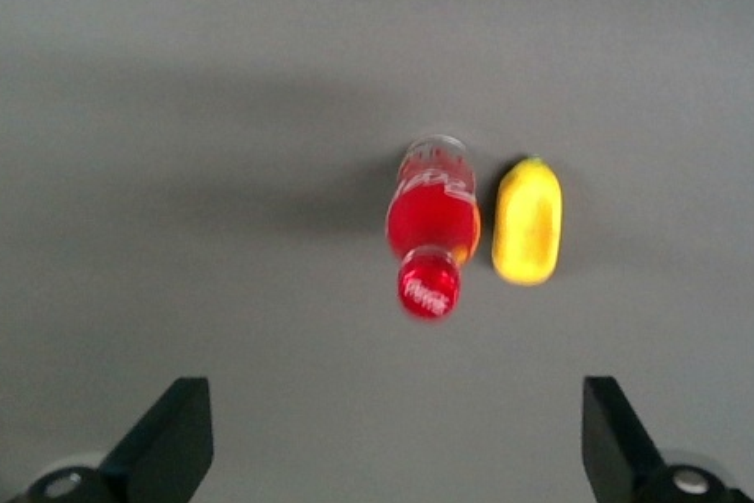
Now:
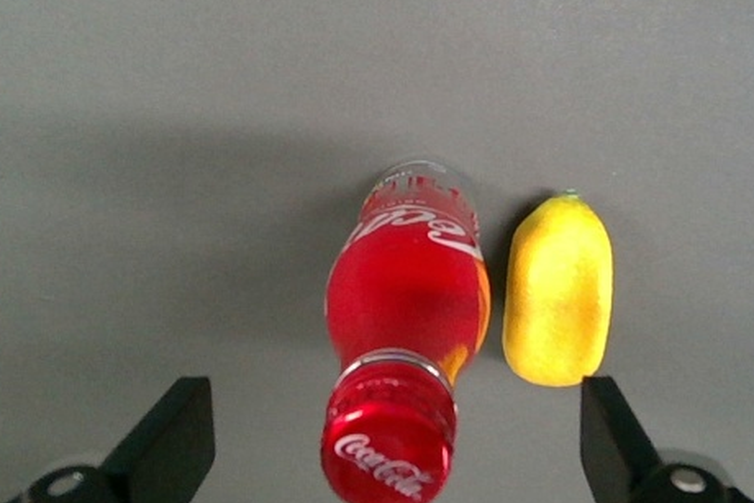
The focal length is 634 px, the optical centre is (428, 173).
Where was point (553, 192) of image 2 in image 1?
[525, 155]
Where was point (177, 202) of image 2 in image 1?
[274, 158]
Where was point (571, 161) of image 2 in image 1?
[540, 134]
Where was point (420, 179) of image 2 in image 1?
[438, 150]
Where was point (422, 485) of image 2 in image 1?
[445, 303]
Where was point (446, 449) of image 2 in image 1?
[449, 288]
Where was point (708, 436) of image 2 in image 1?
[632, 321]
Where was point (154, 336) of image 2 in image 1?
[257, 248]
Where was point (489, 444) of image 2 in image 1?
[482, 324]
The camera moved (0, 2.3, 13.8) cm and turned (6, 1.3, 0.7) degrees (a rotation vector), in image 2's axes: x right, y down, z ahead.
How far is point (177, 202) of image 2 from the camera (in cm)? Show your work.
Same point in image 1: (274, 158)
Lens distortion: small
Without the rotation = (274, 158) rotated by (-6, -1.3, -0.7) degrees = (258, 227)
Parallax in x = 258 - 177 = 81 px
Pixels from centre = 258 - 428 = -170 px
Depth = (focal length * move right - pixels from centre * move ahead) / parallax = (634 * 0 - (-170) * 13.8) / 81 = (0 - (-2346)) / 81 = 2346 / 81 = 29.0 cm
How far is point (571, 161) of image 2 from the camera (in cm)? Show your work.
Same point in image 1: (540, 134)
Lens distortion: small
Without the rotation = (540, 134) rotated by (-6, -1.3, -0.7) degrees = (525, 199)
Parallax in x = 525 - 571 = -46 px
Pixels from centre = 525 - 428 = 97 px
Depth = (focal length * move right - pixels from centre * move ahead) / parallax = (634 * 0 - 97 * 13.8) / (-46) = (0 - 1338.6) / (-46) = -1338.6 / (-46) = 29.1 cm
